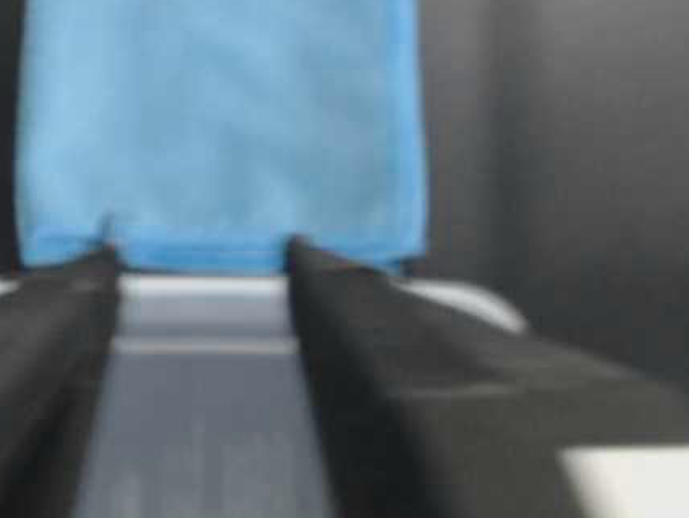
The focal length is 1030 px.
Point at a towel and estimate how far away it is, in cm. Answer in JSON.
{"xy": [220, 99], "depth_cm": 39.8}
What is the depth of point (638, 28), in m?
0.421
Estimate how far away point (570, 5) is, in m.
0.424
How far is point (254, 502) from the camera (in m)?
0.342
